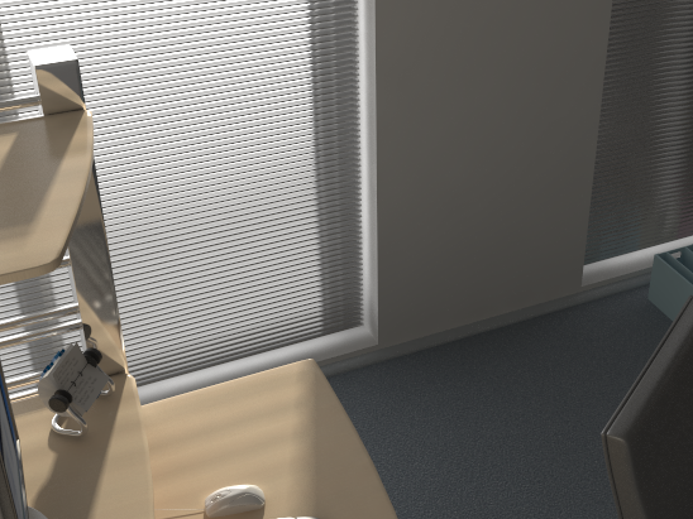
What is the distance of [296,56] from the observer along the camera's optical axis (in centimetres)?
316

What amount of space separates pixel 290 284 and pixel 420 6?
0.97 meters

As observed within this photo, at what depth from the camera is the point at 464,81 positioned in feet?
10.9

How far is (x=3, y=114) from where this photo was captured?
292 cm

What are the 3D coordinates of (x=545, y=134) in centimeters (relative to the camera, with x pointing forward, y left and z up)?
(356, -64, 40)

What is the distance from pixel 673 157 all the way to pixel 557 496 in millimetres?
1404

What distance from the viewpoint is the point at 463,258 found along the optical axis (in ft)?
12.1

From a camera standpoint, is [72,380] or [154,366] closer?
[72,380]

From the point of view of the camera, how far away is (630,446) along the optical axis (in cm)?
188

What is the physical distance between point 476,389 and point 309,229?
2.47 feet

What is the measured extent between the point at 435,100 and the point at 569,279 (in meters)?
0.98

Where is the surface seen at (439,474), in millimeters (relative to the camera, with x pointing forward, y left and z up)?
(3292, -274, -631)

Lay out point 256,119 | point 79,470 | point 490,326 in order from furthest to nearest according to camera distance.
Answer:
point 490,326 → point 256,119 → point 79,470

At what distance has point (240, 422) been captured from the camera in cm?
242

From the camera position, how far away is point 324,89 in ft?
10.7

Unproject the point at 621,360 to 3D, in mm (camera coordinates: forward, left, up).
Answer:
(3708, -923, -341)

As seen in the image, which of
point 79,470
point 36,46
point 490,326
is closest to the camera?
point 79,470

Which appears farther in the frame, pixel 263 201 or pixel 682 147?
pixel 682 147

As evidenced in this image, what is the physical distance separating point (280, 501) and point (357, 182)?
143 centimetres

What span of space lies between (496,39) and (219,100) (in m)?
0.84

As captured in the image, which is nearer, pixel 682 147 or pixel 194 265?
pixel 194 265

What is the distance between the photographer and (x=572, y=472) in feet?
10.7

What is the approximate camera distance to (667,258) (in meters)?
3.91
